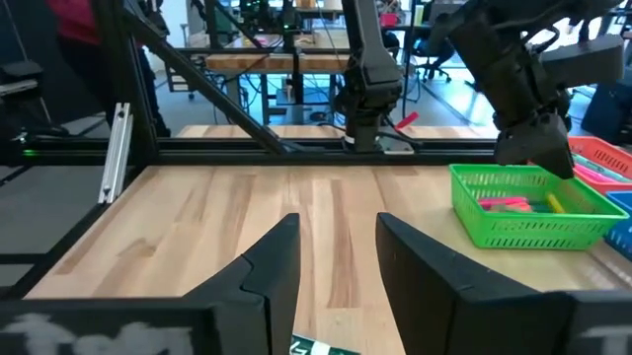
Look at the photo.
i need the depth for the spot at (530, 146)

29.5 centimetres

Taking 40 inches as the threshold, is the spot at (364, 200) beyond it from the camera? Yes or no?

no

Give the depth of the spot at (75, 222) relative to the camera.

40.7 centimetres

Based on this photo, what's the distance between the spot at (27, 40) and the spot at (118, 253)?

312.6 centimetres

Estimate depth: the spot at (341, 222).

40.4 centimetres

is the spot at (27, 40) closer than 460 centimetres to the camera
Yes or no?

yes

